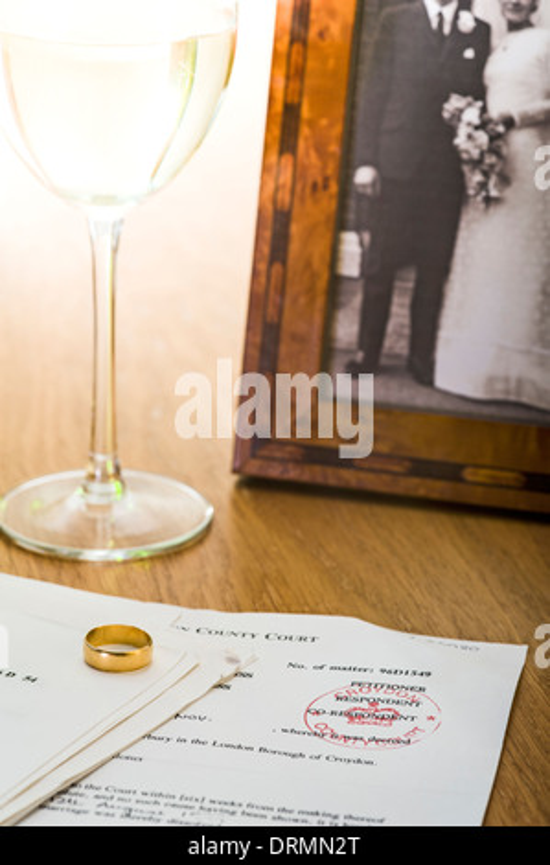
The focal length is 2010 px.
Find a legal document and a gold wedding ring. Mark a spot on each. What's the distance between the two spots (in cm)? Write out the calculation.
Legal document: at (313, 733), depth ≈ 60.0 cm
Gold wedding ring: at (118, 648), depth ≈ 63.2 cm
Difference in the image plane ≈ 6.5 cm
Depth difference = 63.2 − 60.0 = 3.2 cm
Straight-line distance = √(difference in the image plane² + depth difference²) = √(6.5² + 3.2²) = 7.2 cm
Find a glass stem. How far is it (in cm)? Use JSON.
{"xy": [103, 363], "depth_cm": 76.2}
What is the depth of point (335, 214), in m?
0.769
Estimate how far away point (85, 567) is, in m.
0.712
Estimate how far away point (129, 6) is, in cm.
71.4
